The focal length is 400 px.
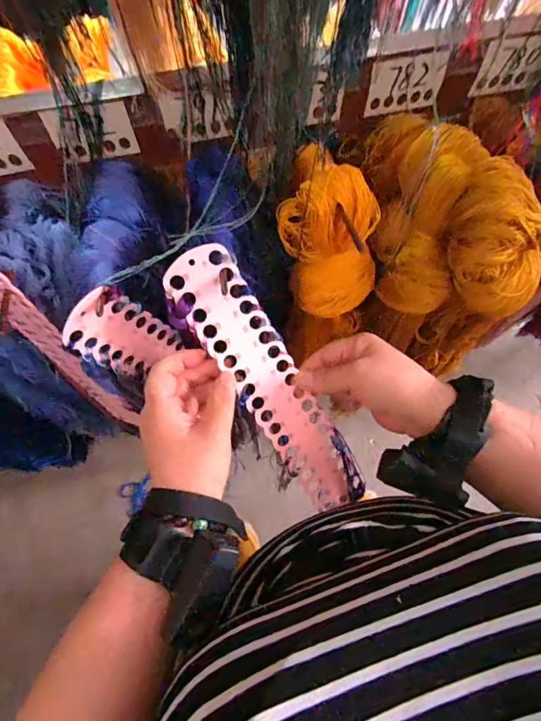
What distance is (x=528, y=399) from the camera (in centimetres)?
175.2

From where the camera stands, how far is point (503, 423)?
30.5 cm

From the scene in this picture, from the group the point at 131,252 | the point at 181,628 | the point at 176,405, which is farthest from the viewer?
the point at 131,252

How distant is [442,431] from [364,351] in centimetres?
9.0

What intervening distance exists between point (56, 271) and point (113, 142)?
136 mm

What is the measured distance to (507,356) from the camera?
1.728 m

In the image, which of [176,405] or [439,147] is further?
[439,147]

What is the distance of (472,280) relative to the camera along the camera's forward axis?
13.96 inches

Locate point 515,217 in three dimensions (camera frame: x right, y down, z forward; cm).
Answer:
(18.8, -11.0, 30.4)

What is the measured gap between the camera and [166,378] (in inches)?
12.68

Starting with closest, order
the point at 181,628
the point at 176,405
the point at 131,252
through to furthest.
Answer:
the point at 181,628 → the point at 176,405 → the point at 131,252

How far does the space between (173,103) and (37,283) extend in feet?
0.681

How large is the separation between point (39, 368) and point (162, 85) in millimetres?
366

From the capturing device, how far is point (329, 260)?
1.313ft

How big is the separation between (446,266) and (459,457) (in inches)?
7.04

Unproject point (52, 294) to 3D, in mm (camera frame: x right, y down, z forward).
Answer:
(-204, -62, 371)

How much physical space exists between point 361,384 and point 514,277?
171 mm

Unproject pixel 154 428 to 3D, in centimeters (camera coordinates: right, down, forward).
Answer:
(-9.0, 5.3, 30.8)

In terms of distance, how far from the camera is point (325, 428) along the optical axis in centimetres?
38.7

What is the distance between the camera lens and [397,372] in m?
0.327

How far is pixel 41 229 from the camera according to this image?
1.179 ft

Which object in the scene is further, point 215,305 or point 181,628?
point 215,305

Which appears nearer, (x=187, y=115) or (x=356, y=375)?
(x=356, y=375)
